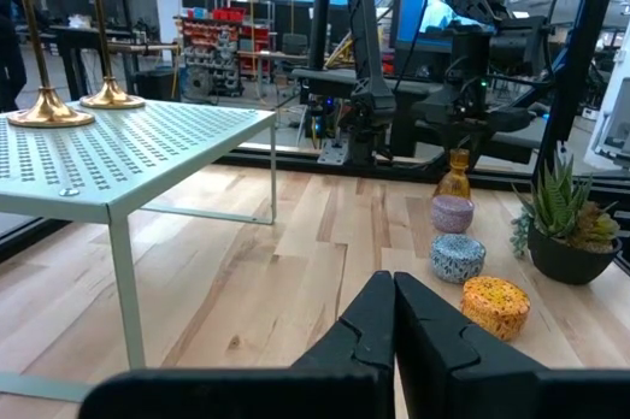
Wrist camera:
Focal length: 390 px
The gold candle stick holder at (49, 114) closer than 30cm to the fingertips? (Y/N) N.
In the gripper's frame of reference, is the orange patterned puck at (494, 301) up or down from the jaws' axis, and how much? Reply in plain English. The up/down move of the end effector in its own frame that lines it up with the orange patterned puck at (494, 301) is 0.140m down.
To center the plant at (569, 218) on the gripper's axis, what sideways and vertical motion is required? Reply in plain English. The alignment correction needed for the plant at (569, 218) in the tool frame is 0.228m right and 0.093m down.
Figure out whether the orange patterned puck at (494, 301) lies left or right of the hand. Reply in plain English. In the photo, the orange patterned puck at (494, 301) is found to the right of the gripper.
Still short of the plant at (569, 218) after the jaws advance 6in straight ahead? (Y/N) Y.
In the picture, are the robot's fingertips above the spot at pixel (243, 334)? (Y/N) Y.
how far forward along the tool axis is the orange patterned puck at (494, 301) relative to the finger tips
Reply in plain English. In the gripper's forward direction, the gap from the tips to the orange patterned puck at (494, 301) measures 0.218m.
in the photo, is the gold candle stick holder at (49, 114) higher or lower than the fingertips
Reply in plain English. In the photo, the gold candle stick holder at (49, 114) appears higher than the fingertips.
